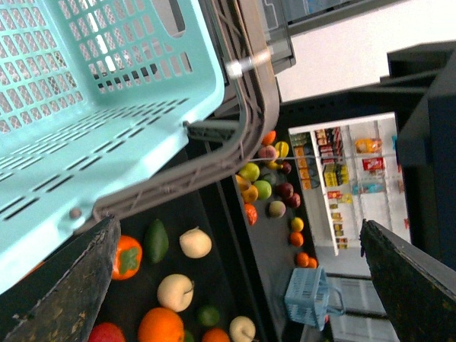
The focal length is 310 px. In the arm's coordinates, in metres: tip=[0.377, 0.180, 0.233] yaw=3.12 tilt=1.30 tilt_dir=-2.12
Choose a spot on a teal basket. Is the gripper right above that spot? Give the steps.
Teal basket: pixel (60, 90)
Where the gripper would land: (18, 250)
Offset right in the picture ≈ 0.082 m
Offset up in the picture ≈ 0.220 m
Picture right, in the arm's axes = (cos(yaw), sin(yaw)) = (cos(3.12), sin(3.12)) = (-1.000, 0.022)
Picture up, in the arm's axes = (-sin(yaw), cos(yaw)) = (-0.022, -1.000)
Move = offset right × picture right + offset up × picture up = 0.082 × (-1.000, 0.022) + 0.220 × (-0.022, -1.000) = (-0.087, -0.218) m
Goal = tip + move = (0.377, 0.180) + (-0.087, -0.218) = (0.290, -0.038) m
Distance to move = √((-0.087)² + (-0.218)²) = 0.235 m
Lined up (within 0.02 m)? 0.235 ≥ 0.02, so no
